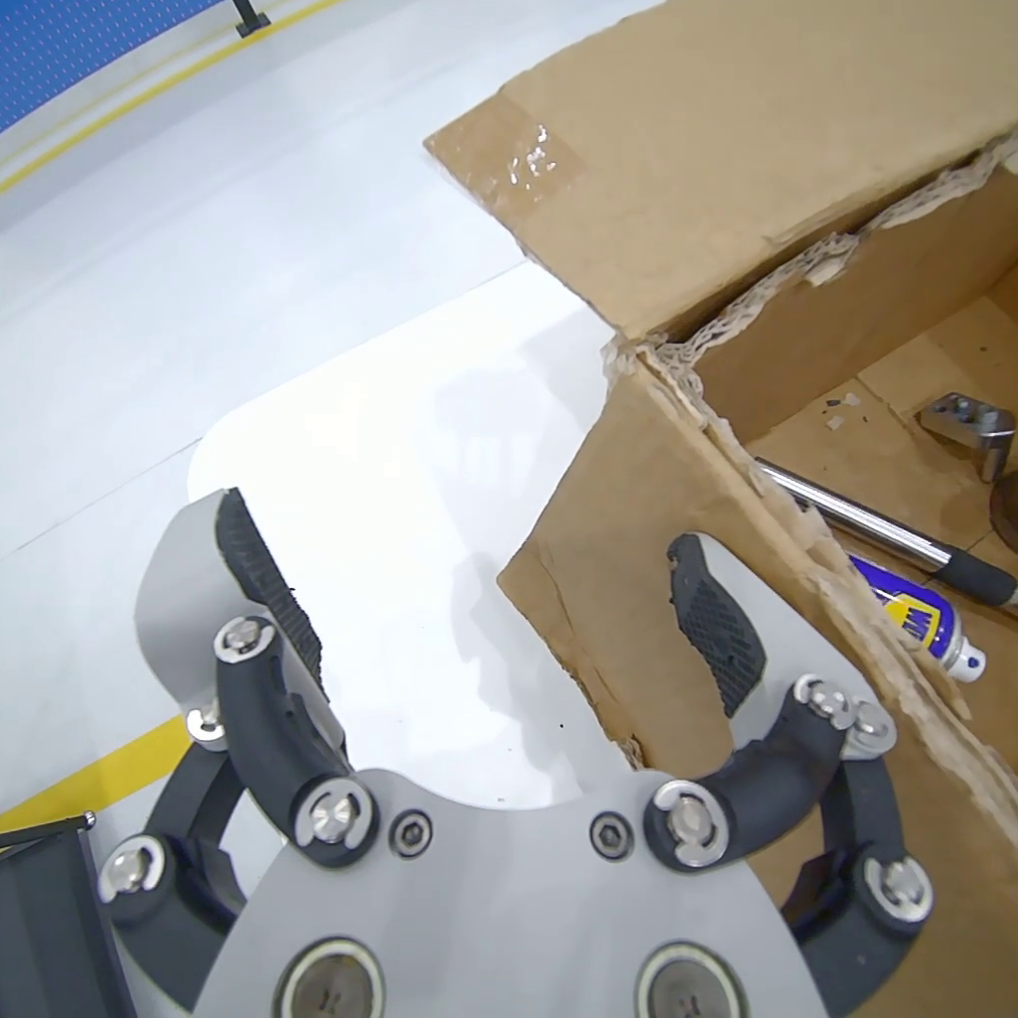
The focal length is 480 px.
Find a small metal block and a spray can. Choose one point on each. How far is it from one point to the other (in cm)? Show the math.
Small metal block: pixel (967, 424), depth ≈ 23.7 cm
Spray can: pixel (915, 613), depth ≈ 18.9 cm
Difference in the image plane ≈ 11.4 cm
Depth difference = 23.7 - 18.9 = 4.8 cm
Distance = √(difference in the image plane² + depth difference²) = √(11.4² + 4.8²) = 12.4 cm
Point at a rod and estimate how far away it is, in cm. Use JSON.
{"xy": [936, 557], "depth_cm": 22.7}
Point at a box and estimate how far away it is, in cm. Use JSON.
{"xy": [787, 147], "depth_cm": 13.2}
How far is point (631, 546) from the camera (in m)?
0.147
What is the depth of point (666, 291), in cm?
12.3
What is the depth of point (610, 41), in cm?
16.0
